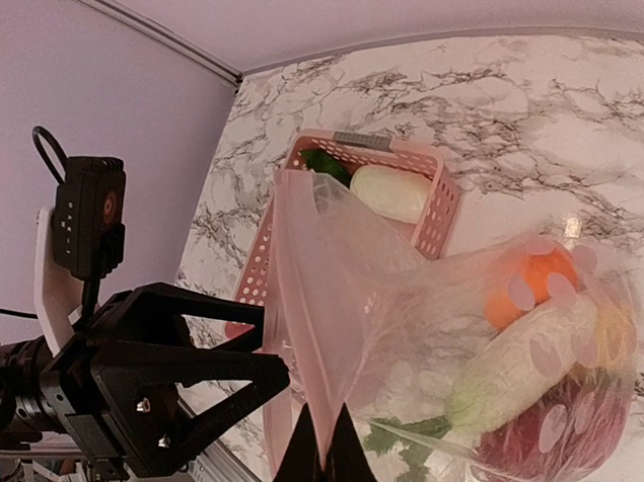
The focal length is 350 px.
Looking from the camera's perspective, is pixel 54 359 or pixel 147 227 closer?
pixel 54 359

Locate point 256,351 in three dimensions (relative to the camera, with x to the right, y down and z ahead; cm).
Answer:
(-4.0, 6.7, 20.2)

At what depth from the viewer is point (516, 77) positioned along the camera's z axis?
0.341 metres

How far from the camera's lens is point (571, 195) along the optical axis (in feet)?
0.937

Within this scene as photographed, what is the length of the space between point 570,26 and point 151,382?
526mm

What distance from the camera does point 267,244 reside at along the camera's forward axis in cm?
45.0

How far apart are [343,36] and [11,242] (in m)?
0.738

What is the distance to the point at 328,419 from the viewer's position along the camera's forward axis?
7.7 cm

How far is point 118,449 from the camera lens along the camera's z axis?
4.59 inches

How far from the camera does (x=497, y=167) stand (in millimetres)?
343

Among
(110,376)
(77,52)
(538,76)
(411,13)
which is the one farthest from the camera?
(77,52)

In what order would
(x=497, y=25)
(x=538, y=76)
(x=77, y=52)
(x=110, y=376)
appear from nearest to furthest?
(x=110, y=376)
(x=538, y=76)
(x=497, y=25)
(x=77, y=52)

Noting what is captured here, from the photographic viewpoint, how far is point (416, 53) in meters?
0.441

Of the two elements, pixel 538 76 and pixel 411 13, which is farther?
pixel 411 13

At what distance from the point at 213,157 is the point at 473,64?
624 mm

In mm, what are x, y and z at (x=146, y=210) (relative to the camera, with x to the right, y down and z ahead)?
(-391, -69, 712)

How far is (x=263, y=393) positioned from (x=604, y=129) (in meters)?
0.388

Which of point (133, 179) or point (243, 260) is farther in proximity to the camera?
point (133, 179)

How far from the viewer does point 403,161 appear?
0.359m

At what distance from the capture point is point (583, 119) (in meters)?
0.284

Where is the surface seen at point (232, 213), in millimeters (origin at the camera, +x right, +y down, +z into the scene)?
(-165, -51, 631)

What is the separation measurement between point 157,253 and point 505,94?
0.747 metres

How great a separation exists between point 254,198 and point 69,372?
502 mm
